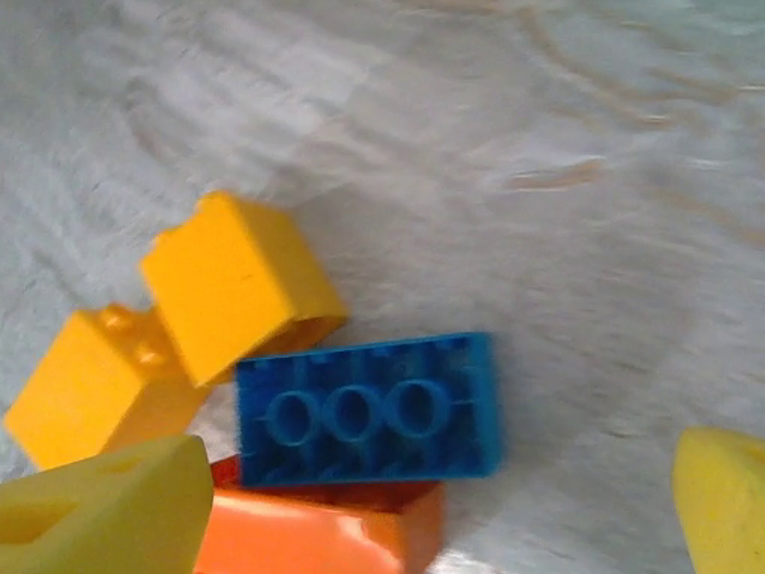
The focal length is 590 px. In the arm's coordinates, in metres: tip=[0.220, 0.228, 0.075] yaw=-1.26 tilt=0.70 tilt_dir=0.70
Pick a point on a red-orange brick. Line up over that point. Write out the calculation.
Red-orange brick: at (328, 541)
Going straight down, the gripper lands at: (499, 427)
Offset right in the image ~ -0.035 m
Offset up in the image ~ -0.022 m
Image right, in the arm's axes = (cos(yaw), sin(yaw)) = (cos(-1.26), sin(-1.26)) = (0.306, -0.952)
Image up, in the arm's axes = (-sin(yaw), cos(yaw)) = (0.952, 0.306)
Move = offset right * image right + offset up * image up = -0.035 * (0.306, -0.952) + (-0.022) * (0.952, 0.306) = (-0.032, 0.027) m
Target = tip + move = (0.220, 0.228) + (-0.032, 0.027) = (0.188, 0.255) m
Length of the move = sqrt((-0.032)**2 + 0.027**2) = 0.042 m
Lined up to begin with (within 0.02 m)? 0.042 >= 0.02, so no
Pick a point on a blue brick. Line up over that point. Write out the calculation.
Blue brick: at (365, 410)
Going straight down, the gripper lands at: (499, 427)
Offset right in the image ~ -0.032 m
Offset up in the image ~ 0.004 m
Image right, in the arm's axes = (cos(yaw), sin(yaw)) = (cos(-1.26), sin(-1.26)) = (0.306, -0.952)
Image up, in the arm's axes = (-sin(yaw), cos(yaw)) = (0.952, 0.306)
Move = offset right * image right + offset up * image up = -0.032 * (0.306, -0.952) + 0.004 * (0.952, 0.306) = (-0.006, 0.032) m
Target = tip + move = (0.220, 0.228) + (-0.006, 0.032) = (0.214, 0.260) m
Length of the move = sqrt((-0.006)**2 + 0.032**2) = 0.033 m
Lined up to begin with (within 0.02 m)? 0.033 >= 0.02, so no
